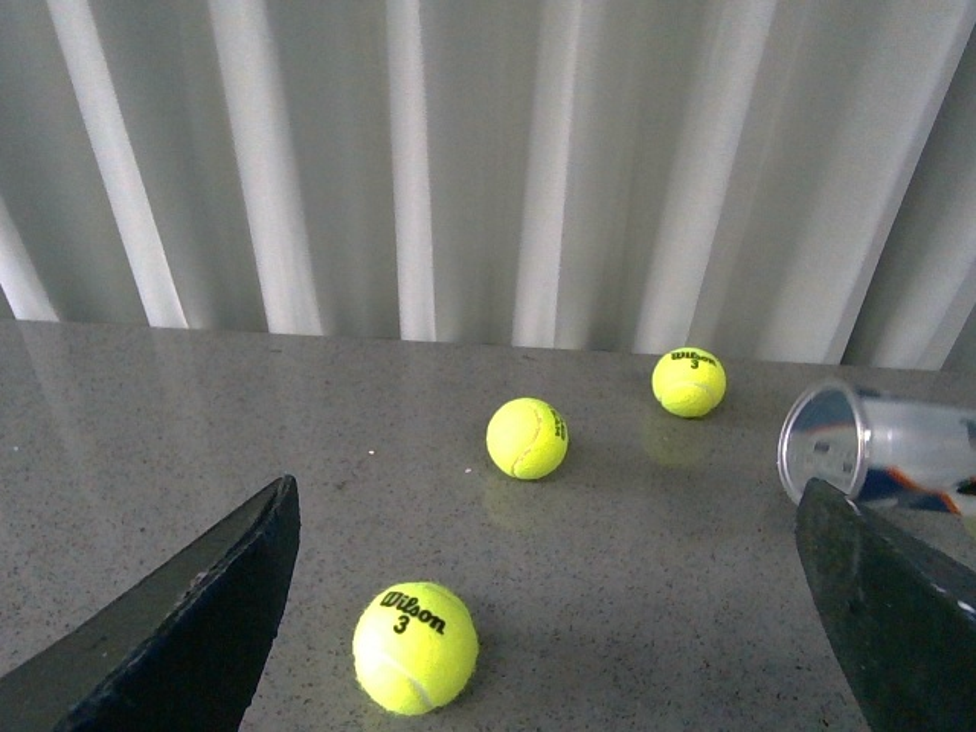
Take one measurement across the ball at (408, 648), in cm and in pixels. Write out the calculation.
Actual size ≈ 6.8 cm
Endpoints: (353, 648), (478, 648)
Size in pixels = 478 − 353 = 125 px
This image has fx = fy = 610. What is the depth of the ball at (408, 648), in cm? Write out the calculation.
Distance = focal length × actual size / size in pixels = 610 × 6.8 / 125 = 33.2 cm
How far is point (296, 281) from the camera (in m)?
0.676
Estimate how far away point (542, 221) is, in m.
0.633
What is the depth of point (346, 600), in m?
0.401
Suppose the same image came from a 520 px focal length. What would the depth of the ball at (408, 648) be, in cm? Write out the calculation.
Distance = focal length × actual size / size in pixels = 520 × 6.8 / 125 = 28.3 cm
